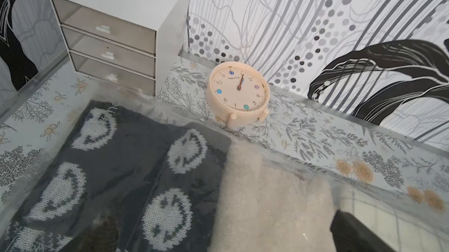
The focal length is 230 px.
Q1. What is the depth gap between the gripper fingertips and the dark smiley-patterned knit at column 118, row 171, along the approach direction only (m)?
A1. ~0.188m

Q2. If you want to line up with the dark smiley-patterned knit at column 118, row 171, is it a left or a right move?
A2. left

